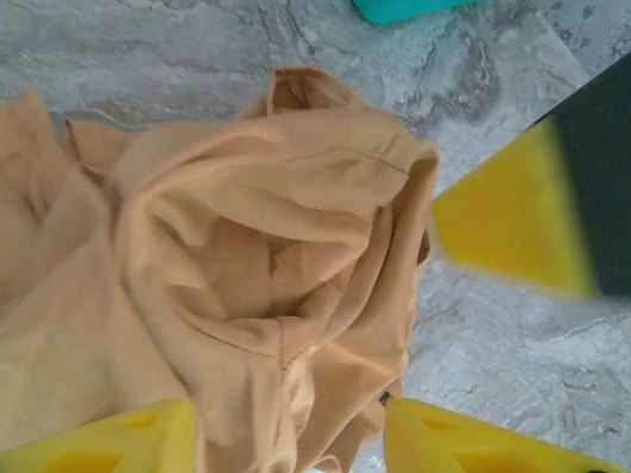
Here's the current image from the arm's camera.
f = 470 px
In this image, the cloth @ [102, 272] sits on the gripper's left.
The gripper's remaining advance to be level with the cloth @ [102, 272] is 1.9 in.
